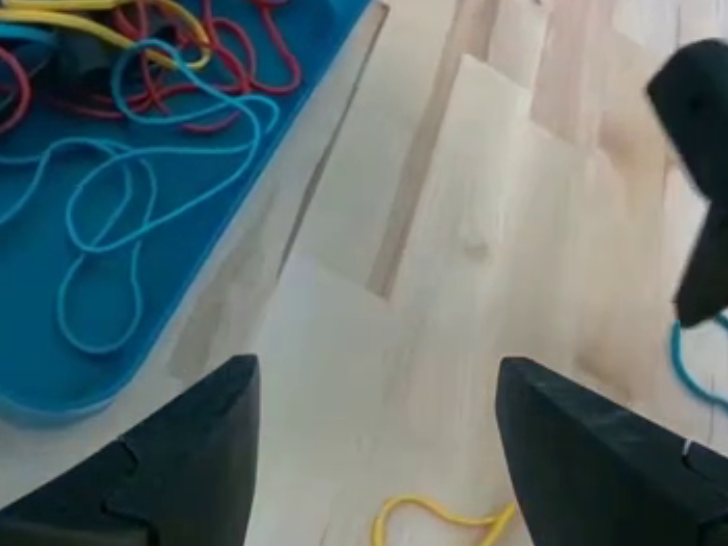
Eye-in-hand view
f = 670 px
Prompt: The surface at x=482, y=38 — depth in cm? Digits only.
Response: 36.1

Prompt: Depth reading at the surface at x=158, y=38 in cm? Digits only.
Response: 25.7

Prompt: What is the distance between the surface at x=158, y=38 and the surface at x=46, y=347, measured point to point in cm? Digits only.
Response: 12.9

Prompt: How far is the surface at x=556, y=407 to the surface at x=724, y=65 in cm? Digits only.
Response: 15.9

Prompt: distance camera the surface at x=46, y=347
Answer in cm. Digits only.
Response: 20.3

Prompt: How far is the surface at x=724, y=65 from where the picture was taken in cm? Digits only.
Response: 20.1

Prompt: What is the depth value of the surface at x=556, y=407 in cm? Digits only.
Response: 8.7

